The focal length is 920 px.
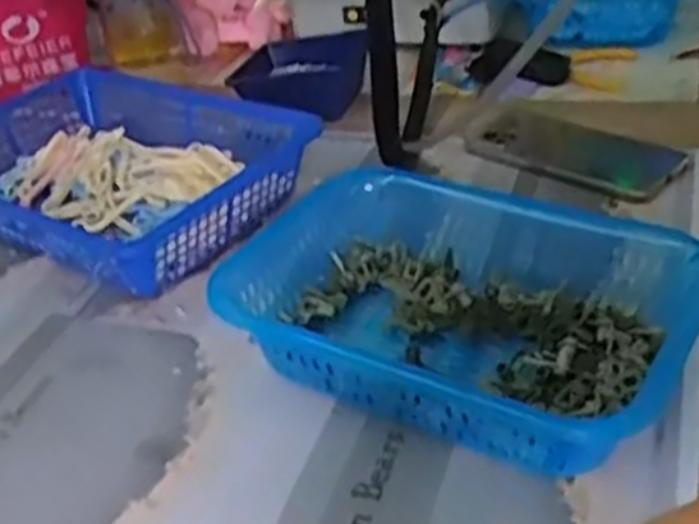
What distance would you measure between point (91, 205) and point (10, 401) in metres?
0.211

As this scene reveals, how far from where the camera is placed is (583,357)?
51.6cm

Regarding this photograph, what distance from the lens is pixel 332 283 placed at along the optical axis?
59.5cm

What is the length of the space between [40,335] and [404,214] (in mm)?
252

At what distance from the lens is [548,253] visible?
57.4 cm

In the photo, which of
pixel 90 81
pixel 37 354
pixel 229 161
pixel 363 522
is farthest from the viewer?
pixel 90 81

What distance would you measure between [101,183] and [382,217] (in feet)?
0.823

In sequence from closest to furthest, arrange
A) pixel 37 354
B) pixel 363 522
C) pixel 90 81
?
pixel 363 522, pixel 37 354, pixel 90 81

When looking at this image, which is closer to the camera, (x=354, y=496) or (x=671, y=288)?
(x=354, y=496)

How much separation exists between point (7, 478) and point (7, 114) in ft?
1.743

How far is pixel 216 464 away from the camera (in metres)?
0.495

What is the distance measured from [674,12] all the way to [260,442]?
622 mm

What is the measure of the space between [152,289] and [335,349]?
0.640 feet

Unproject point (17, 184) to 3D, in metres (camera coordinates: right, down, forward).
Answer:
(-0.273, -0.064, 0.752)

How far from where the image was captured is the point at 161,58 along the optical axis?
0.952 metres

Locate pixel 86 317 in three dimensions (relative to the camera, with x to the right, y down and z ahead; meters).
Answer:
(-0.176, 0.037, 0.612)

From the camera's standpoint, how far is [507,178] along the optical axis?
728 mm

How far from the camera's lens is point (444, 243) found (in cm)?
60.3

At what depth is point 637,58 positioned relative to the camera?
2.854 ft

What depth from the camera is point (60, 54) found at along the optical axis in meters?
0.912

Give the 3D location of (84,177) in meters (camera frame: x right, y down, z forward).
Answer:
(-0.212, -0.068, 0.733)

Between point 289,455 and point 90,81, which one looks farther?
point 90,81

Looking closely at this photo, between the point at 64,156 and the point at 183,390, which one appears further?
the point at 64,156
